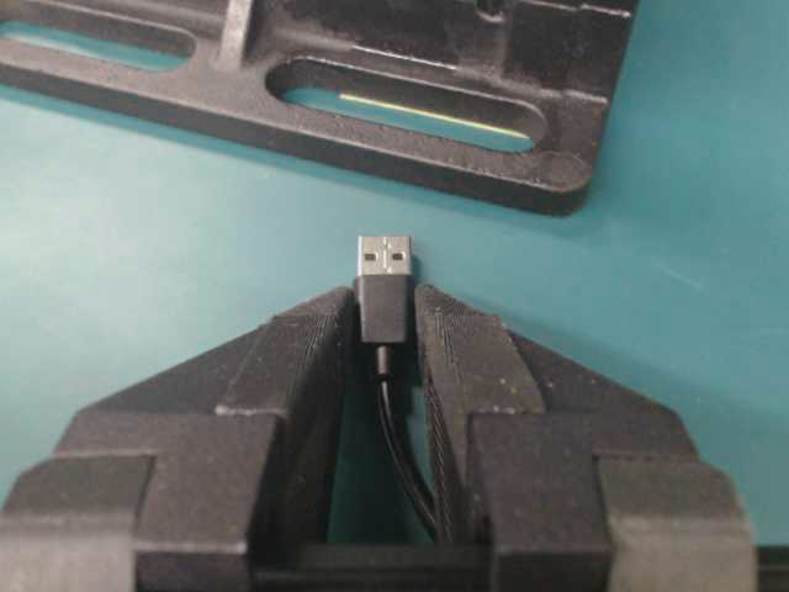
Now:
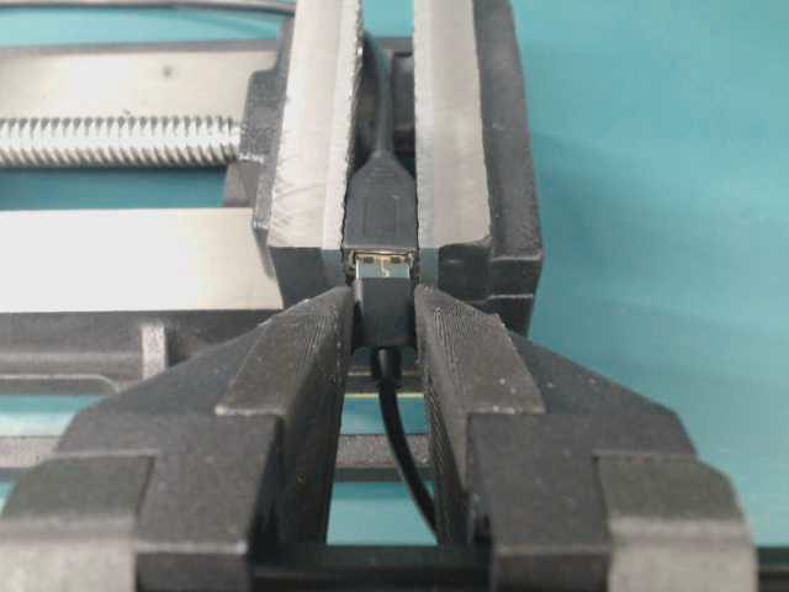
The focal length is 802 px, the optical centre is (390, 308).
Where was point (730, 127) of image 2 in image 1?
out of view
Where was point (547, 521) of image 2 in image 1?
on the gripper
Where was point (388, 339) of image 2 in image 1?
moved
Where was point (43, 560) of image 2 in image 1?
on the gripper
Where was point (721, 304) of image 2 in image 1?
out of view
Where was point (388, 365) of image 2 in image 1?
moved
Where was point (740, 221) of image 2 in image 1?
out of view
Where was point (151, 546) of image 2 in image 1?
on the gripper
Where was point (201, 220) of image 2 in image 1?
out of view
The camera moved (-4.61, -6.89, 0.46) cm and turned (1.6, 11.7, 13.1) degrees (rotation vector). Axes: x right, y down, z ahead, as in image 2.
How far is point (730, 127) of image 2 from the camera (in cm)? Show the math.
Match in image 1: out of view, so can't triangulate
Estimated depth ≈ 28.0 cm
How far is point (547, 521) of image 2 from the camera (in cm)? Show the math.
Match in image 1: it moves with the camera, so can't triangulate
Estimated depth ≈ 7.3 cm
